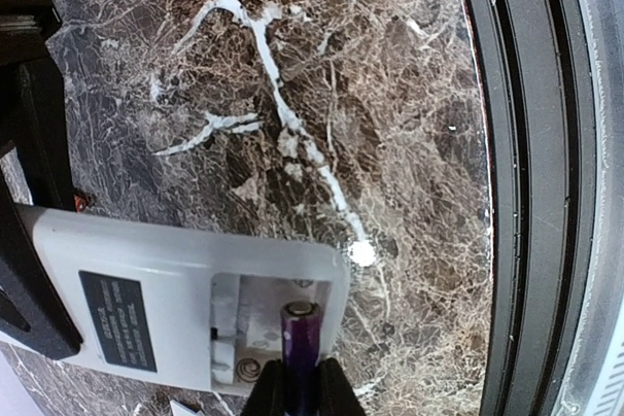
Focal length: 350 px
I can touch the dark blue-purple battery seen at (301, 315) with my fingertips by moving 0.1 centimeters to the left, 2.8 centimeters up and 0.3 centimeters back.
